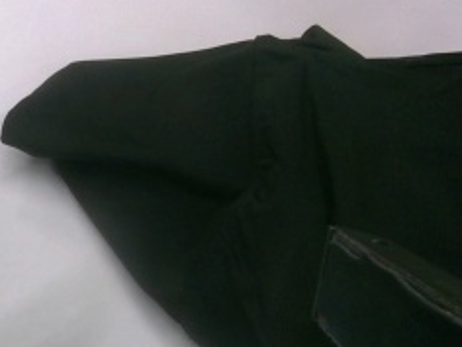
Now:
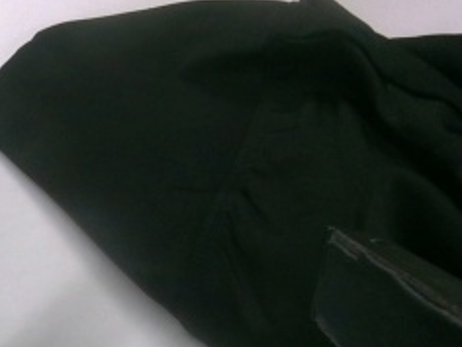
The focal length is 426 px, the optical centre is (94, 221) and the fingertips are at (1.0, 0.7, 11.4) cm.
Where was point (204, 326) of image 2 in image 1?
[204, 327]
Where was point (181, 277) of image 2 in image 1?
[184, 280]
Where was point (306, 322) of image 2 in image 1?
[307, 325]
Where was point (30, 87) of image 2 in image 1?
[56, 111]
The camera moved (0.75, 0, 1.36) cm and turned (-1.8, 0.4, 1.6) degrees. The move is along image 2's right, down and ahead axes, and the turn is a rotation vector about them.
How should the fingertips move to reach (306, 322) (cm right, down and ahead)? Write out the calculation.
Match in image 1: (307, 325)
Lens distortion: too large to triangulate
Estimated depth ≈ 13.8 cm
Right of the camera = (x − centre x) × depth / focal length = (306 − 94) × 13.8 / 426 = 6.9 cm
Down from the camera = (y − centre y) × depth / focal length = (322 − 221) × 13.8 / 426 = 3.3 cm
Offset = (right, down, depth) − fingertips = (6.9, 3.3, 13.8) − (1.0, 0.7, 11.4) = (5.9, 2.6, 2.4) cm
Between the fingers? no
